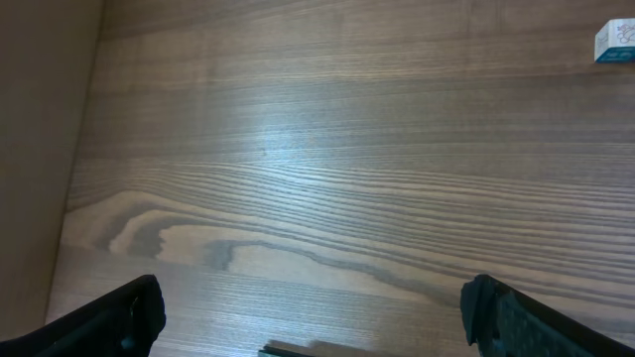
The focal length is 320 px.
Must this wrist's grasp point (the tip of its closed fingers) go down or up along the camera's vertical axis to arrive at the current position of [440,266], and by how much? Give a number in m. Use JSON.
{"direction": "down", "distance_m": 0.065}

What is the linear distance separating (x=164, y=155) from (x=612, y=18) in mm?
605

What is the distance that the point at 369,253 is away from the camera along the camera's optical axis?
390 millimetres

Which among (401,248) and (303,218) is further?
(303,218)

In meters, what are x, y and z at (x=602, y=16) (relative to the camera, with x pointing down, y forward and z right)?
(-0.181, 0.355, 0.316)

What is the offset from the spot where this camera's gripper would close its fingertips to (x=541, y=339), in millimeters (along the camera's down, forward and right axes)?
(0, -28, 48)

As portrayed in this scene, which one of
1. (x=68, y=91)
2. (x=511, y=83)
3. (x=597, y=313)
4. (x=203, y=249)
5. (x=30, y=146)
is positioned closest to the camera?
(x=597, y=313)

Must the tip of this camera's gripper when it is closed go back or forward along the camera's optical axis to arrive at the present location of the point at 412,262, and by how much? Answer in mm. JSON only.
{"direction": "forward", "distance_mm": 279}

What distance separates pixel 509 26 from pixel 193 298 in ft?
1.779

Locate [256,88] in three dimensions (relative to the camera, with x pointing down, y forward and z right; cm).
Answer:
(-13.3, 47.5, -9.1)

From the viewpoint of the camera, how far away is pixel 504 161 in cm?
36.2

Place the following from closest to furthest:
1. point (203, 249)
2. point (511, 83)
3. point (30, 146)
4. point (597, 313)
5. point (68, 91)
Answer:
1. point (597, 313)
2. point (511, 83)
3. point (203, 249)
4. point (30, 146)
5. point (68, 91)

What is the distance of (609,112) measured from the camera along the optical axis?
0.339 meters

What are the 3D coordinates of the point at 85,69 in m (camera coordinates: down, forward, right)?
(-0.198, 0.578, -0.422)

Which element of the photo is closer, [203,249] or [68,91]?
[203,249]

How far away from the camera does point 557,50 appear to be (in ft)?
1.193

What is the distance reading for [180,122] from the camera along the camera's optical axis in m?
0.508

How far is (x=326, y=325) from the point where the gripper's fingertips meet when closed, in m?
0.331

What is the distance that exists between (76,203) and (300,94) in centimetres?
43.3

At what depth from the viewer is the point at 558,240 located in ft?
1.101

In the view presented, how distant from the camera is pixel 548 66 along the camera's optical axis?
36.4 cm

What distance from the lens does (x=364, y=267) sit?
0.390 meters

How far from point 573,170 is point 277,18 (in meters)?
0.433

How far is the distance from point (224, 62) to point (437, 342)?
1.570 ft

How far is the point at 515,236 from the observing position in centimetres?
34.8

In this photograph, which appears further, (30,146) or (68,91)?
(68,91)
